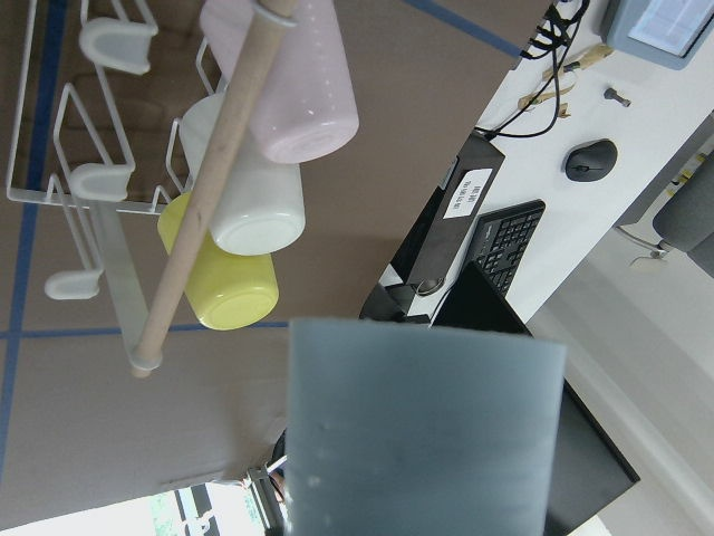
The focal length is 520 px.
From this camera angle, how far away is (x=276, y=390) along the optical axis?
761mm

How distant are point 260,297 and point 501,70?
355mm

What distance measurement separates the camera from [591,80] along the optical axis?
2.499 feet

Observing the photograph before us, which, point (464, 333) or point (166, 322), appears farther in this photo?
point (166, 322)

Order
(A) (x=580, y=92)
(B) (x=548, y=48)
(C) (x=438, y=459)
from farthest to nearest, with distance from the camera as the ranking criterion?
(A) (x=580, y=92) > (B) (x=548, y=48) > (C) (x=438, y=459)

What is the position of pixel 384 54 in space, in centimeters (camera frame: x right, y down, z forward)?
(2.3, -18.5, 45.1)

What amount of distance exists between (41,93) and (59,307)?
21.4cm

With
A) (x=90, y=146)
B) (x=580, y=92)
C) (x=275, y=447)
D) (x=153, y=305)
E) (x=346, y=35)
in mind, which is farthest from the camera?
(x=275, y=447)

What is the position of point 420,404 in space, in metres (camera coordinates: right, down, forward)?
(0.010, 0.023, 0.084)

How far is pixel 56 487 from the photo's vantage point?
0.68 metres

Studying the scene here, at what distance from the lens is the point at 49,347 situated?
0.51 metres

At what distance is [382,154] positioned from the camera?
0.53 m

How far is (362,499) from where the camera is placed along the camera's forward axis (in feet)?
0.28

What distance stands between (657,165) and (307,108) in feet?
3.29

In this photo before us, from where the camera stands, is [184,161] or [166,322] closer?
[166,322]

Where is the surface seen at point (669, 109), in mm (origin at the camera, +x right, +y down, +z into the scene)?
(554, -278, 914)

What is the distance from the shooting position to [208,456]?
2.656ft

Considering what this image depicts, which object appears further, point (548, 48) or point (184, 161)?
point (548, 48)

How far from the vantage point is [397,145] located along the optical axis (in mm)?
534

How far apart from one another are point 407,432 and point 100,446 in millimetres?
699

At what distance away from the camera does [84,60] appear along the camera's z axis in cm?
34.5

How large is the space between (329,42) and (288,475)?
23.6 cm

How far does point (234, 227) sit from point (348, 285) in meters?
0.38
